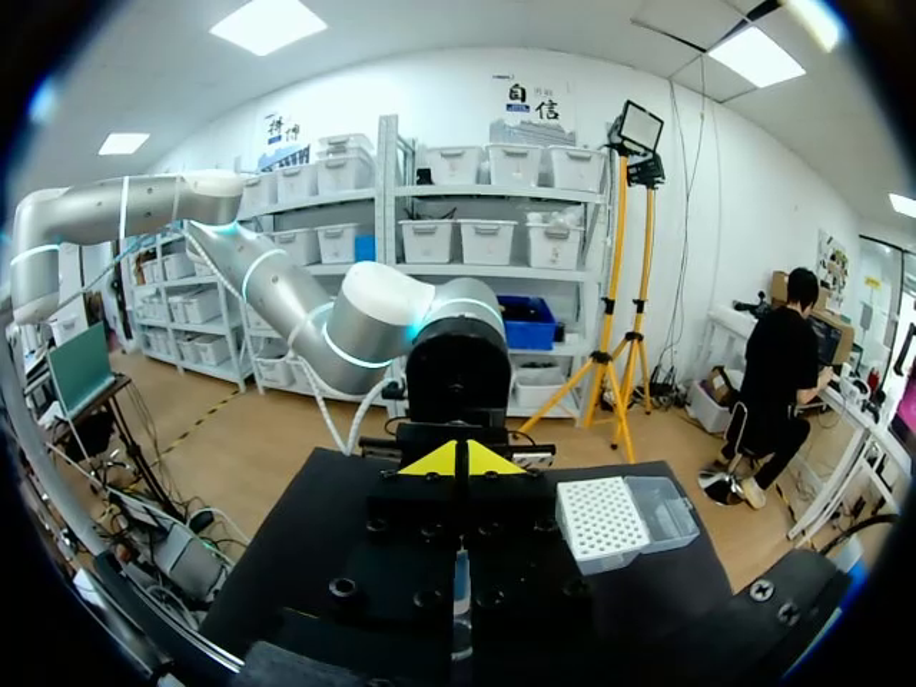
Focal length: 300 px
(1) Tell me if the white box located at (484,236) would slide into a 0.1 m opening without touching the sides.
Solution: No
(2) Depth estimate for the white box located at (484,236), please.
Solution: 144.9 cm
